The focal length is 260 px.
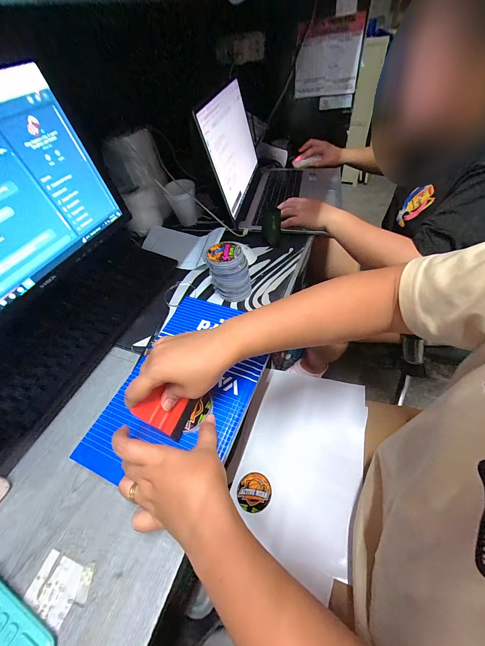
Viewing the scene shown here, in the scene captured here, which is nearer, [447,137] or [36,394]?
[36,394]

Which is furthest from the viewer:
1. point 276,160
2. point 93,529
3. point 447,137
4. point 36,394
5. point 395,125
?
point 276,160

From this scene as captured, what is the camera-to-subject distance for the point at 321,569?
364mm

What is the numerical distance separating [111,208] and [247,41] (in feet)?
2.349

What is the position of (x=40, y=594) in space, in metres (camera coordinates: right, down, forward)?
(-0.200, 0.270, 0.259)

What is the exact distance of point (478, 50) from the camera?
0.433 metres

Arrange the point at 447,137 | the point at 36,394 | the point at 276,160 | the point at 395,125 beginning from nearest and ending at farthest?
the point at 36,394 < the point at 447,137 < the point at 395,125 < the point at 276,160

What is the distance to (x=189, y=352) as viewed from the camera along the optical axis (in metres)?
0.280

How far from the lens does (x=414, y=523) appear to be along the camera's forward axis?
230 millimetres

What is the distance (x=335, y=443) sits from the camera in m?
0.465

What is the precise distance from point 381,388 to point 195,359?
0.949 meters

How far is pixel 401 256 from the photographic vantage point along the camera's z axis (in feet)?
1.702

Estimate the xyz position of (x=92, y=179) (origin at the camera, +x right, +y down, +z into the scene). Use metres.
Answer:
(-0.284, -0.271, 0.495)

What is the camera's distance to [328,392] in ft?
1.668

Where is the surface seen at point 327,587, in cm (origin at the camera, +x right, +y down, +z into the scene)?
(11.3, 35.3, 34.8)

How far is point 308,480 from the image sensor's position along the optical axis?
447 millimetres

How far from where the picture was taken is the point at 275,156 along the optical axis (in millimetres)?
844

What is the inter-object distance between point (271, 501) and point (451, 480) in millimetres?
307

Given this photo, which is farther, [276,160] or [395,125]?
[276,160]

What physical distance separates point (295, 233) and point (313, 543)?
22.79 inches

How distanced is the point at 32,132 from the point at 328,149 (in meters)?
0.742

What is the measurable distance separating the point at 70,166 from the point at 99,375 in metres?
0.367

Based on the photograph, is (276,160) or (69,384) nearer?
(69,384)
